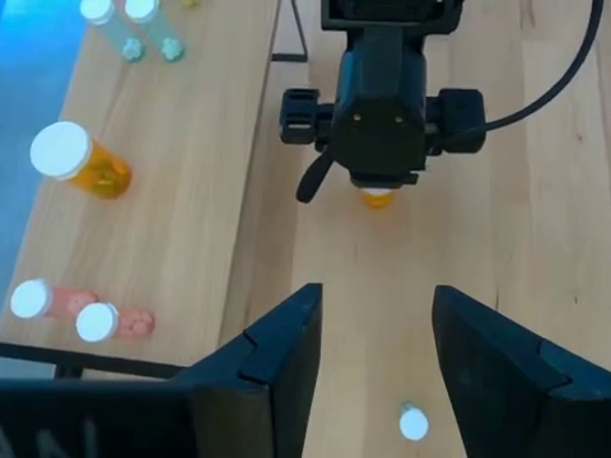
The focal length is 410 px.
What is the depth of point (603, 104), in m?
0.513
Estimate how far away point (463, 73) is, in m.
0.538
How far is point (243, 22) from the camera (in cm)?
41.0
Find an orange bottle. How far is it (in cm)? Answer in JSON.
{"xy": [71, 159], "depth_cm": 31.6}
